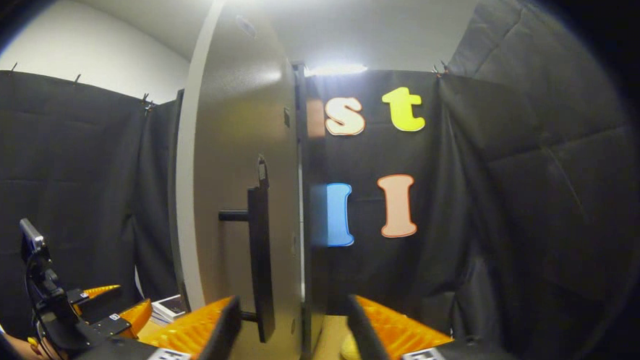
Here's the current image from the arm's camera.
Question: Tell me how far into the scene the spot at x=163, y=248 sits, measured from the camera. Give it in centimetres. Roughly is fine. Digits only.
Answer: 103

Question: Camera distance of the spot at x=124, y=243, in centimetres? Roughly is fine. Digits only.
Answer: 102

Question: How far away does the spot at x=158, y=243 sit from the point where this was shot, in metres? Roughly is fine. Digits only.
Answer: 1.04

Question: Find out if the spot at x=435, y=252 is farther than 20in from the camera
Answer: Yes.

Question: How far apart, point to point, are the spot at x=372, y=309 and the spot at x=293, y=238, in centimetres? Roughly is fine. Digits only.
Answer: 32

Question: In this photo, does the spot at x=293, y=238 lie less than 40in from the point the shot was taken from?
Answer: Yes.

